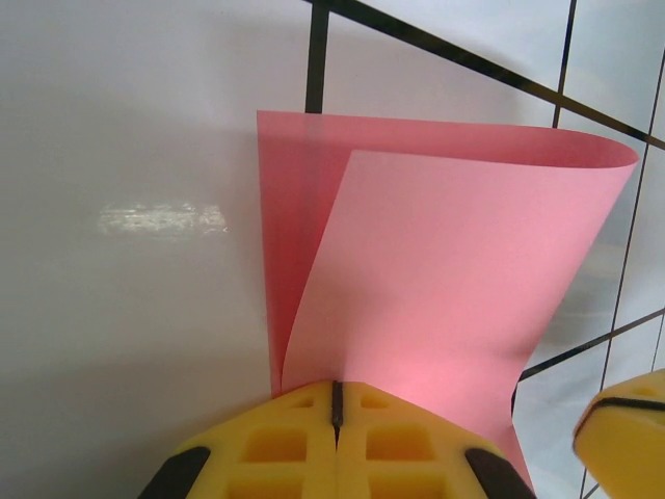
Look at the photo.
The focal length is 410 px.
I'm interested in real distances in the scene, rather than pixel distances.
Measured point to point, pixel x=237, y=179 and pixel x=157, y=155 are 1.4 cm apart.
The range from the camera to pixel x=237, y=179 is 7.2 cm.
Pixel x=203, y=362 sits 7.4 cm from the camera.
